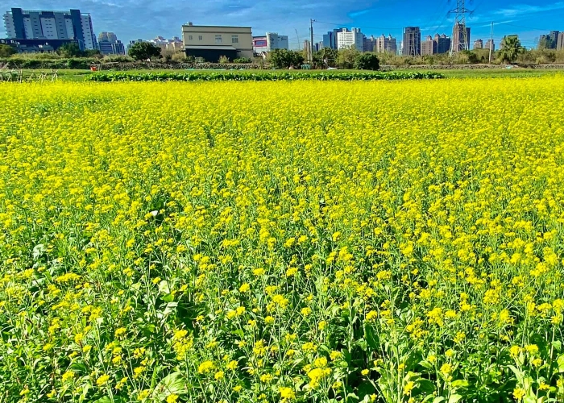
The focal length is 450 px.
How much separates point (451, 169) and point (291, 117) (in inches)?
284

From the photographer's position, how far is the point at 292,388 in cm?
294

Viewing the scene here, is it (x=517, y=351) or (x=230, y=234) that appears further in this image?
(x=230, y=234)

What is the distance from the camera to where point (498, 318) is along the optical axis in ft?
10.4

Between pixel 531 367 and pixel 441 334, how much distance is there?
21.7 inches

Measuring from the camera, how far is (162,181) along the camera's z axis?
304 inches

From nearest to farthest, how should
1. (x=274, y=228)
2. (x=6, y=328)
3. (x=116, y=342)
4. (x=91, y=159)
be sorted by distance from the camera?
(x=116, y=342), (x=6, y=328), (x=274, y=228), (x=91, y=159)

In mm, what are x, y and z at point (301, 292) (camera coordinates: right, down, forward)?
(191, 884, 4387)

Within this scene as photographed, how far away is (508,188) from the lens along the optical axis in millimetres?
6453

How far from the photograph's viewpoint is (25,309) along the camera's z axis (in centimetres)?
388

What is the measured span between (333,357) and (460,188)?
4824 mm

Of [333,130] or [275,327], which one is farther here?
[333,130]

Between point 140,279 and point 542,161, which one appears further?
point 542,161

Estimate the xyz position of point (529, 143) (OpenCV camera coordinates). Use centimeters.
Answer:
(505, -117, 924)

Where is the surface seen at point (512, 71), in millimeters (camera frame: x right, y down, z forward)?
(23078, -13009, 45344)

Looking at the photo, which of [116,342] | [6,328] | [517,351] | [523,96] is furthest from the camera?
[523,96]

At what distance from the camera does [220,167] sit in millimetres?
8508

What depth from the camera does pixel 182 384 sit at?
307cm

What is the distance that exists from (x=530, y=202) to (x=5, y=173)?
26.7 ft

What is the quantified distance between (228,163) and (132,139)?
2951 millimetres

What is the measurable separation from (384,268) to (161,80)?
34.2 m

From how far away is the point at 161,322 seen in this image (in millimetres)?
3852

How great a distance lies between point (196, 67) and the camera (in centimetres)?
6384
